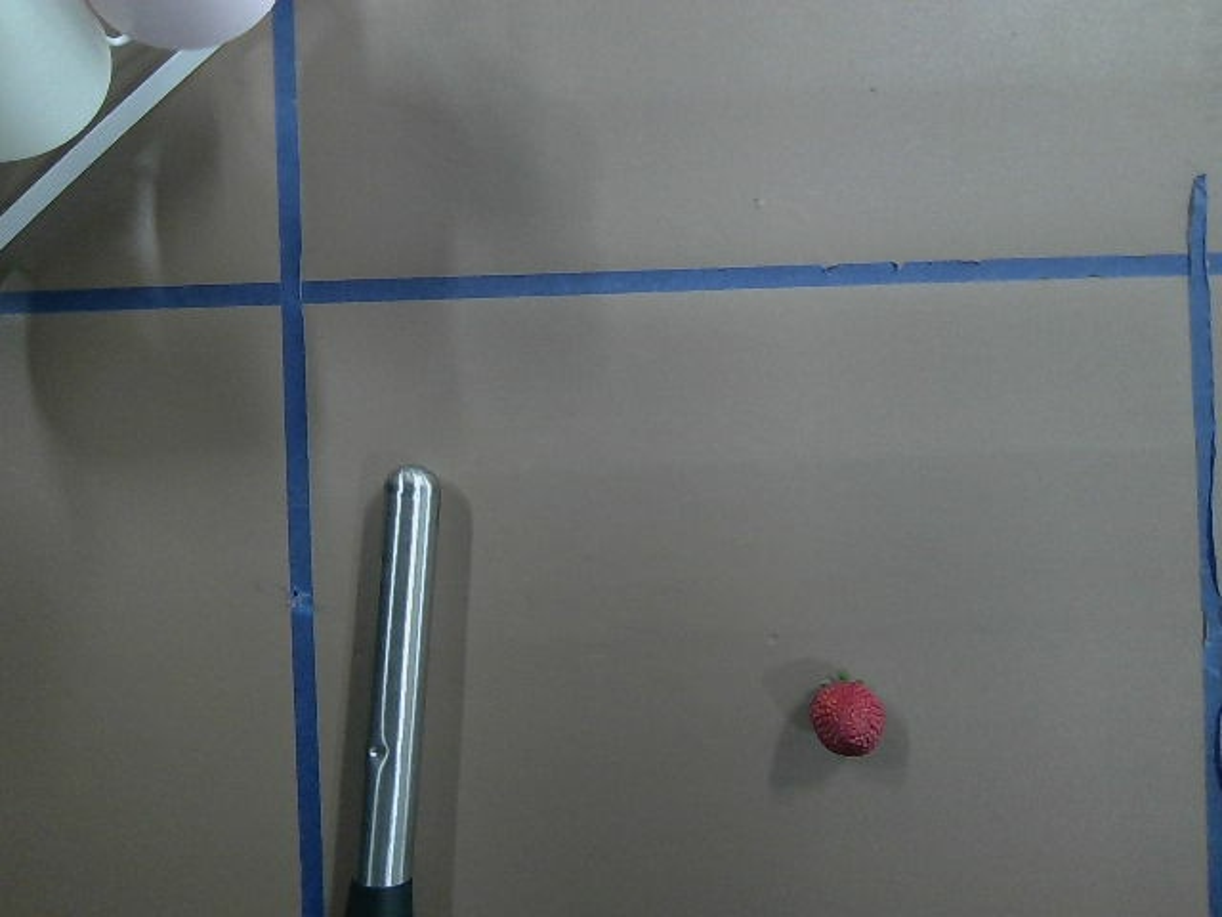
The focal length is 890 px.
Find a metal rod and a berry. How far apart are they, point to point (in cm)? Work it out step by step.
Metal rod: at (392, 753), depth ≈ 36.7 cm
Berry: at (846, 711), depth ≈ 36.3 cm
Offset in the image plane ≈ 18.8 cm
Depth offset = 36.7 - 36.3 = 0.4 cm
Total distance = sqrt(offset in the image plane^2 + depth offset^2) = sqrt(18.8^2 + 0.4^2) = 18.8 cm
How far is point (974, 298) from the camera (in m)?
0.389
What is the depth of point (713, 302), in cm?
38.8
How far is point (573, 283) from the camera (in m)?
0.389
